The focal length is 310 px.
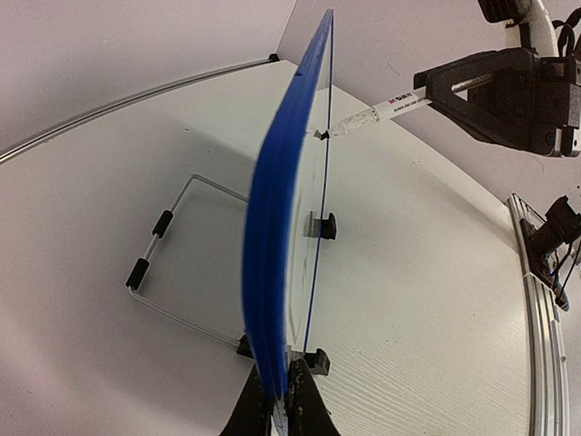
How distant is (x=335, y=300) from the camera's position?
294mm

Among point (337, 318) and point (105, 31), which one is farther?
point (105, 31)

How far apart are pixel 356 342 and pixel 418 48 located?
66.2 centimetres

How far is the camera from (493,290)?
39.5 centimetres

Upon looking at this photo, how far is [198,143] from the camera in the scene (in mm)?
389

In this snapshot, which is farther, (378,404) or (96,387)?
(378,404)

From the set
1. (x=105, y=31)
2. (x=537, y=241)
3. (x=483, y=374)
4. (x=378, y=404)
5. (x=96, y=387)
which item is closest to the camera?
(x=96, y=387)

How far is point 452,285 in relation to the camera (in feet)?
1.203

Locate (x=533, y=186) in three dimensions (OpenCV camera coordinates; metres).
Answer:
(0.648, -0.067, 0.617)

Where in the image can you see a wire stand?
[138, 273]

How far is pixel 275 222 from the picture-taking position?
4.9 centimetres

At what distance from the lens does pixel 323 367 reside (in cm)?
22.6

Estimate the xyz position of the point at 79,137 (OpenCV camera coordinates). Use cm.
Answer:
(-25.6, -9.4, 32.4)

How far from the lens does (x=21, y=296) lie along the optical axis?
184 millimetres

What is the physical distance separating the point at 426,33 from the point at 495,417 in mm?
740

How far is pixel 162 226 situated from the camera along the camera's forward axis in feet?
0.915

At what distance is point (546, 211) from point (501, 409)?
623mm

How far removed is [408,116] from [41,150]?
29.78 inches
